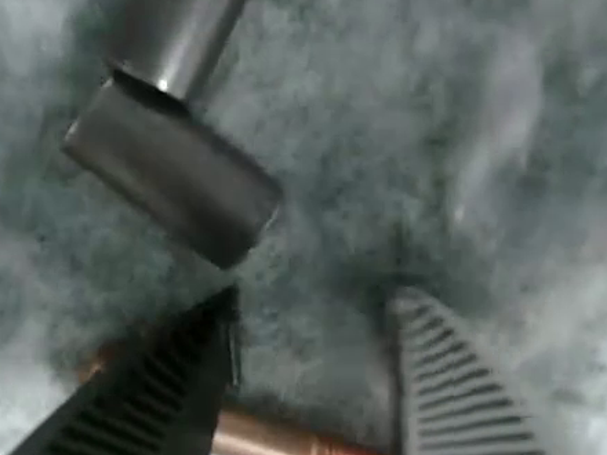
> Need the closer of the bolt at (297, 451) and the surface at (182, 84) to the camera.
Closer: the surface at (182, 84)
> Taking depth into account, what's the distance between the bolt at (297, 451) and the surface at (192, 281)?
About 1.5 inches, straight-line.
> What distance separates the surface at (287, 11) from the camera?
Estimated at 4.1 inches.
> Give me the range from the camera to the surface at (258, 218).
I'd say 3.9 inches.
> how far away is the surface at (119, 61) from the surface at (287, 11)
Around 1.2 inches.
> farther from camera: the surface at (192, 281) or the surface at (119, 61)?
The surface at (192, 281) sits farther back.
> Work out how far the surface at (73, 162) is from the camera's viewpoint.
Around 4.1 inches.
